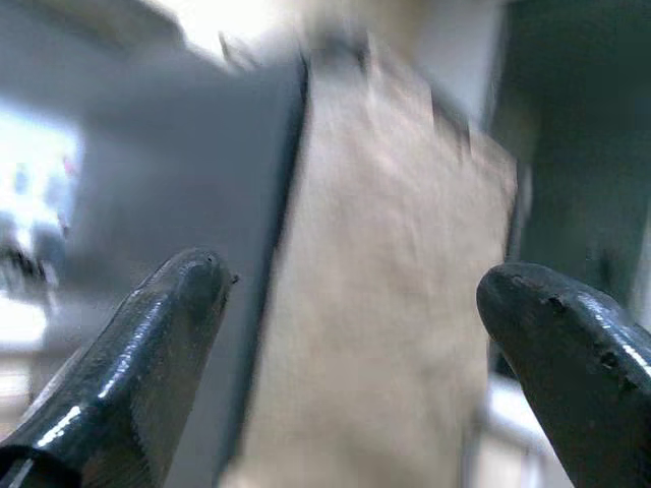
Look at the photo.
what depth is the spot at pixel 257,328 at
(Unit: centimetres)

Its depth is about 25.5 centimetres.

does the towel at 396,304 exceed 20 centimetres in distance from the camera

yes

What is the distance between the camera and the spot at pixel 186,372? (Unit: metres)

The depth is 0.078 metres.

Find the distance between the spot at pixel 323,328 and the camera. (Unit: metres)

Somewhere near 0.259 metres.

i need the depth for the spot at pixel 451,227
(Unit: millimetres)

Roughly 363 millimetres.

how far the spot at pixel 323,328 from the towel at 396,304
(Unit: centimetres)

Approximately 7.6 centimetres.

